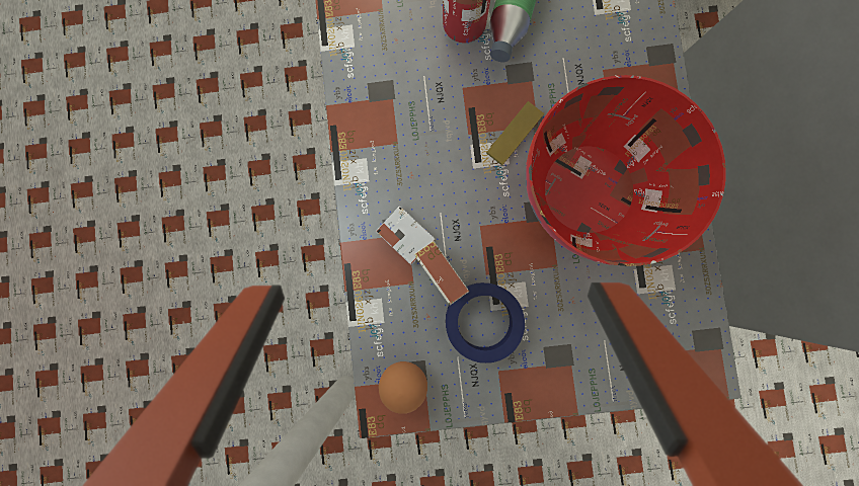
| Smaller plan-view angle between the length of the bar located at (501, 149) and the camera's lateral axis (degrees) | 51° |
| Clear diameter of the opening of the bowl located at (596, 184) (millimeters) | 220 mm |
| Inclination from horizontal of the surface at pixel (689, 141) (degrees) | 77° |
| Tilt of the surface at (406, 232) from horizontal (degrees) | 0° |
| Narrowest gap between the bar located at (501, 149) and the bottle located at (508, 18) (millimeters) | 64 mm |
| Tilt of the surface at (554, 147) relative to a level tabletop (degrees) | 55° |
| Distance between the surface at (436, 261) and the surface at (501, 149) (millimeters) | 246 mm |
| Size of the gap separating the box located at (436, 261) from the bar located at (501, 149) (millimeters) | 157 mm |
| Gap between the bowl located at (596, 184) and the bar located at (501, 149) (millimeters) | 41 mm |
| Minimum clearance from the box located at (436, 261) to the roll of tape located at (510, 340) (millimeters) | 5 mm |
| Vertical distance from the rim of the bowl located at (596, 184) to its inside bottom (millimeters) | 115 mm |
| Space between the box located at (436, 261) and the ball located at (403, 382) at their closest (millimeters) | 104 mm |
